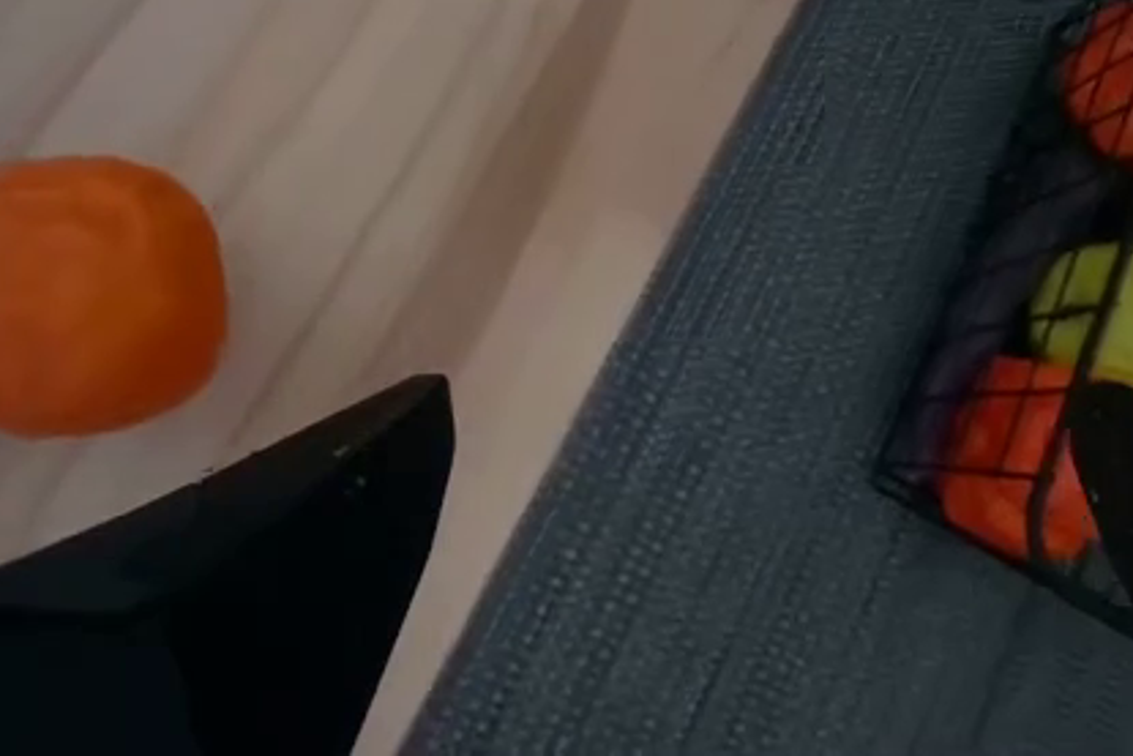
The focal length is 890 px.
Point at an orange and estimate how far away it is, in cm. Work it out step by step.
Position in the image: (72, 293)
Endpoints: (55, 160), (82, 435)
Apparent size = sqrt((82 - 55)**2 + (435 - 160)**2) = 276 px
True size ~ 6.8 cm
Depth = focal length * true size / apparent size = 890 * 6.8 / 276 = 21.9 cm
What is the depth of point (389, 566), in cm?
8.8
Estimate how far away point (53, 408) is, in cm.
20.8
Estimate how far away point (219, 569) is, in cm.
6.1
